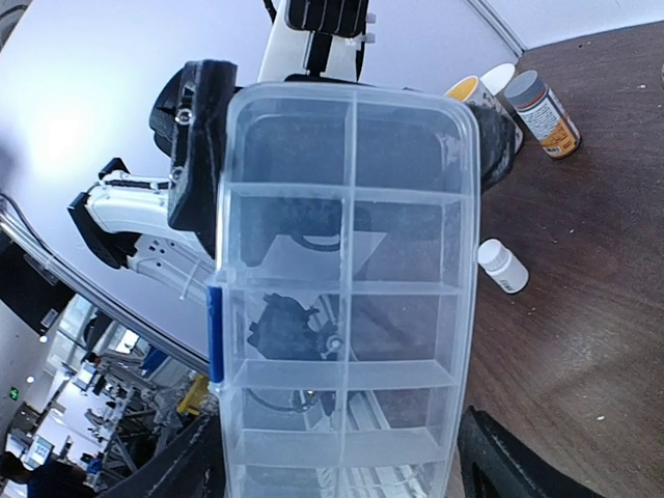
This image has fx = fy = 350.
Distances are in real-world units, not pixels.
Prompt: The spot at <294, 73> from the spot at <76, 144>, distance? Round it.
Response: 64 cm.

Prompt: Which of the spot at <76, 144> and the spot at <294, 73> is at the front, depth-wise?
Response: The spot at <294, 73>.

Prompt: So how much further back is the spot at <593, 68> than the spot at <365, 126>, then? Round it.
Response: 32 cm.

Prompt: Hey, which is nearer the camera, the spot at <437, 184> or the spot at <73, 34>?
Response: The spot at <437, 184>.

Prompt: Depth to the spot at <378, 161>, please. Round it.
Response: 8 cm.

